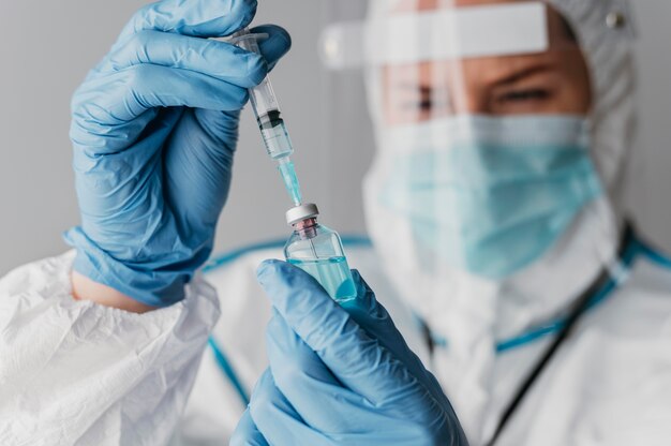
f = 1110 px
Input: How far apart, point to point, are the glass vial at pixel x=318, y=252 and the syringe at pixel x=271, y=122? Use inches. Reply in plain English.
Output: Around 2.3 in, point to point.
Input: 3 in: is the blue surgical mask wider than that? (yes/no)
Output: Yes
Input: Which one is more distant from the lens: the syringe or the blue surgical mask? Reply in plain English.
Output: The blue surgical mask, by depth.
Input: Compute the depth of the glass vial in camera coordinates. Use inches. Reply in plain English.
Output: Looks like 17.9 in.
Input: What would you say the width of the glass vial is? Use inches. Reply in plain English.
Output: 0.8 in
